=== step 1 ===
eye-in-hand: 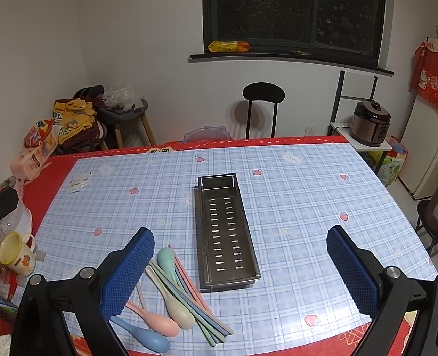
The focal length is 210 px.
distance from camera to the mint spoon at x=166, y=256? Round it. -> About 40 cm.
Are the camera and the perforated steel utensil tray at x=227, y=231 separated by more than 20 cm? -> yes
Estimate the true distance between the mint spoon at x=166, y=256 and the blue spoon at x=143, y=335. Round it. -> 17 cm or so.
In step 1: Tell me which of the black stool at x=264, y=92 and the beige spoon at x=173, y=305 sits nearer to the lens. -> The beige spoon is closer.
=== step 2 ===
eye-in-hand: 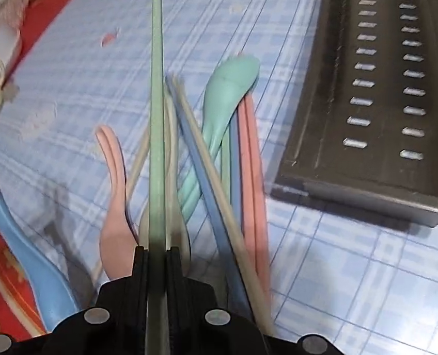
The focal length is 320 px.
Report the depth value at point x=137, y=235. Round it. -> Roughly 20 cm.
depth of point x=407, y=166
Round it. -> Approximately 16 cm.
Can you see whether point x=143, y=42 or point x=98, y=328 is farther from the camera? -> Point x=143, y=42 is farther.
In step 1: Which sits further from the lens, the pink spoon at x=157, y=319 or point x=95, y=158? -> Point x=95, y=158 is deeper.
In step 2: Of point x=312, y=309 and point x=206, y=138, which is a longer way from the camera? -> Point x=206, y=138.
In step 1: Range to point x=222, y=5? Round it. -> Approximately 102 cm.
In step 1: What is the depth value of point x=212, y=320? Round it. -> Approximately 31 cm.
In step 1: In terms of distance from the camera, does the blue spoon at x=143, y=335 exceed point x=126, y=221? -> no
